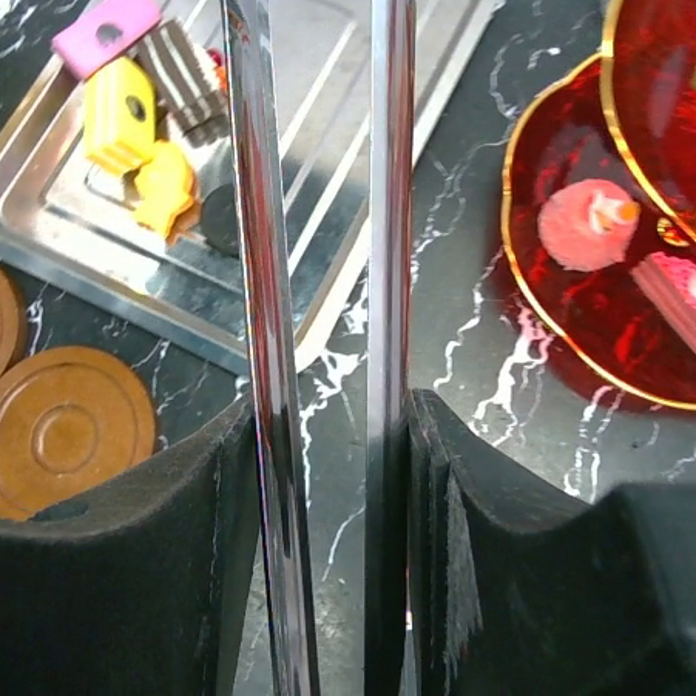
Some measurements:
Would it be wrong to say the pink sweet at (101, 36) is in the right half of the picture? Yes.
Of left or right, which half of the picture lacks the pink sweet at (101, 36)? Right.
